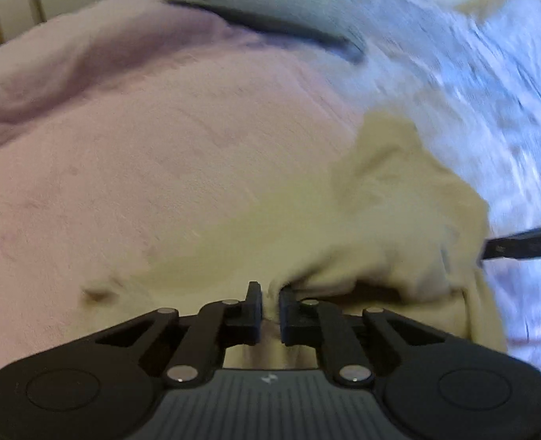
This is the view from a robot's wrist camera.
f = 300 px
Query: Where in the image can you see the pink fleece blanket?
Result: column 136, row 162
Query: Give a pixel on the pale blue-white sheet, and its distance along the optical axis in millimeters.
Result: column 491, row 96, 514 millimetres
